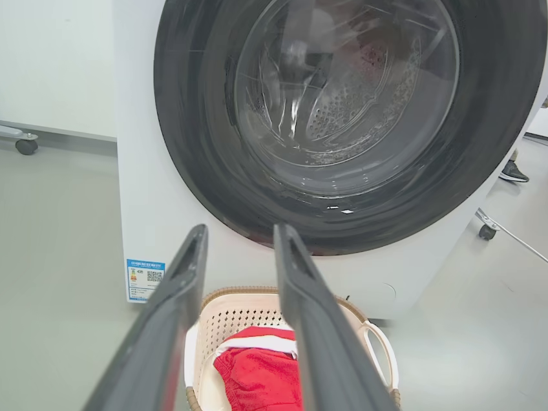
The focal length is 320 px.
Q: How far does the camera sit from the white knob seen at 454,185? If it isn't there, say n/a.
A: n/a
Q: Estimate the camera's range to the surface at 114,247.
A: About 0.799 m.
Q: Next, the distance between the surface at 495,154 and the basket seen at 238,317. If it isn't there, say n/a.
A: ~0.484 m
